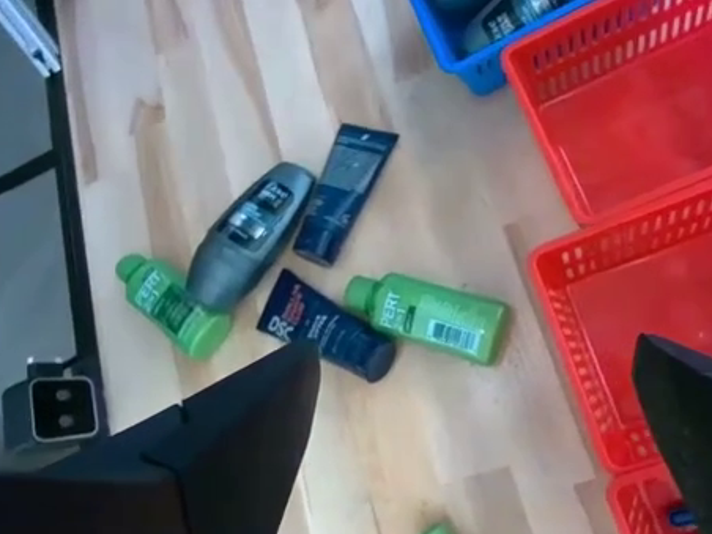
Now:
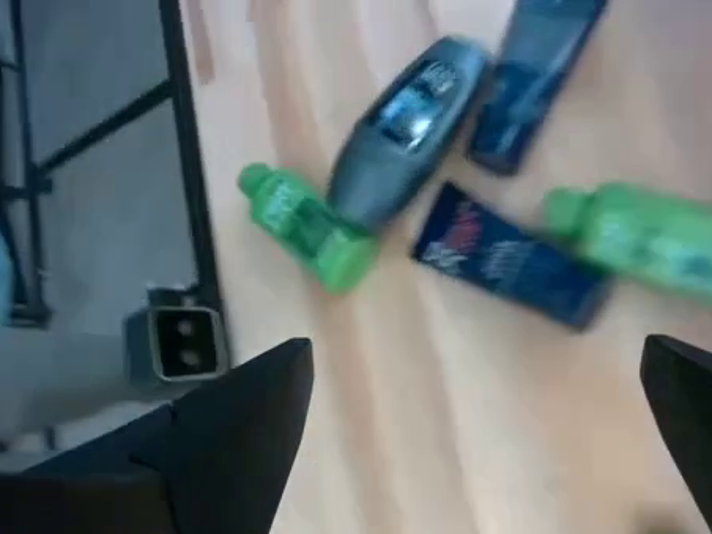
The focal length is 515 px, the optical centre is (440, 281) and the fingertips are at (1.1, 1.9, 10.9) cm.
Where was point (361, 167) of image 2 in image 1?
[212, 263]
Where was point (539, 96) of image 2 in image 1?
[347, 210]
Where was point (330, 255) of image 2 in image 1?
[191, 330]
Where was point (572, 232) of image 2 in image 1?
[365, 309]
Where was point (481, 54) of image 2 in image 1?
[308, 176]
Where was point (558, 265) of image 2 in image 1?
[356, 332]
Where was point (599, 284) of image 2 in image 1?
[384, 345]
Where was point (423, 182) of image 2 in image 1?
[265, 271]
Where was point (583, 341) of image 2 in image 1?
[379, 387]
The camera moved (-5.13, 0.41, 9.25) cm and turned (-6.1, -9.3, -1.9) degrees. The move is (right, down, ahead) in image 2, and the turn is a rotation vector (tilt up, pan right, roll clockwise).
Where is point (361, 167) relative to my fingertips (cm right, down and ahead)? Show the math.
In image 1: (212, 263)
Lens distortion: small
Corrected for the turn = (212, 263) rotated by (6.1, 9.3, 1.9) degrees = (306, 204)
Disparity in x = 306 - 361 = -55 px
Pixels from centre = 306 - 440 = -134 px
Depth = (focal length * move right - pixels from centre * move ahead) / disparity = (515 * (-5.13) - (-134) * 9.25) / (-55) = (-2641.95 - (-1239.5)) / (-55) = -1402.45 / (-55) = 25.5 cm
Right of the camera = (x - centre x) * depth / focal length = (361 - 440) * 25.5 / 515 = -3.9 cm
Down from the camera = (y - centre y) * depth / focal length = (167 - 281) * 25.5 / 515 = -5.6 cm
Offset = (right, down, depth) - fingertips = (-3.9, -5.6, 25.5) - (1.1, 1.9, 10.9) = (-5.0, -7.5, 14.6) cm
Between the fingers? no
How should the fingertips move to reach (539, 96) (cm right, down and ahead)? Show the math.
In image 1: (347, 210)
Lens distortion: small
Corrected for the turn = (347, 210) rotated by (6.1, 9.3, 1.9) degrees = (434, 153)
Disparity in x = 434 - 539 = -105 px
Pixels from centre = 434 - 440 = -6 px
Depth = (focal length * move right - pixels from centre * move ahead) / disparity = (515 * (-5.13) - (-6) * 9.25) / (-105) = (-2641.95 - (-55.5)) / (-105) = -2586.45 / (-105) = 24.6 cm
Right of the camera = (x - centre x) * depth / focal length = (539 - 440) * 24.6 / 515 = 4.7 cm
Down from the camera = (y - centre y) * depth / focal length = (96 - 281) * 24.6 / 515 = -8.8 cm
Offset = (right, down, depth) - fingertips = (4.7, -8.8, 24.6) - (1.1, 1.9, 10.9) = (3.6, -10.7, 13.7) cm
Between the fingers? no
